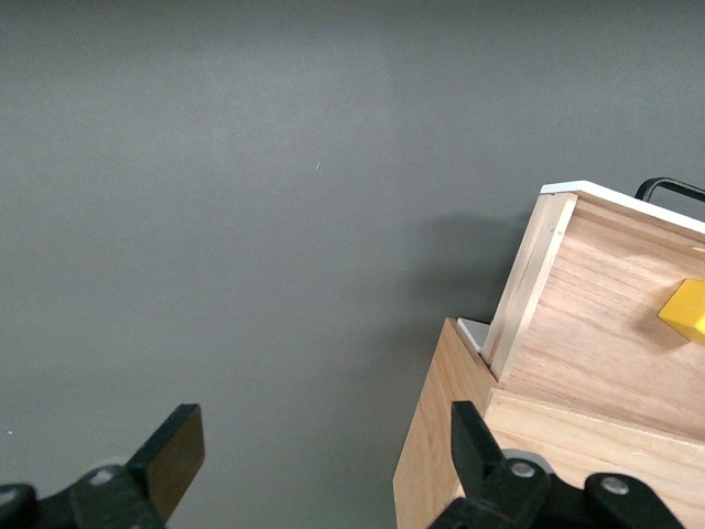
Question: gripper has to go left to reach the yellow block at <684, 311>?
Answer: no

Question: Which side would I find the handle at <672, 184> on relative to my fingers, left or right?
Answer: right

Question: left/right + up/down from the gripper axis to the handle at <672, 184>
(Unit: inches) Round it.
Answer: 12 to the right; 5 up

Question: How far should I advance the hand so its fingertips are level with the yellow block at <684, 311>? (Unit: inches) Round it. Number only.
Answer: 10

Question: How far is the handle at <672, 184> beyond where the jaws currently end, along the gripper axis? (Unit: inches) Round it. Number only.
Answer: 9

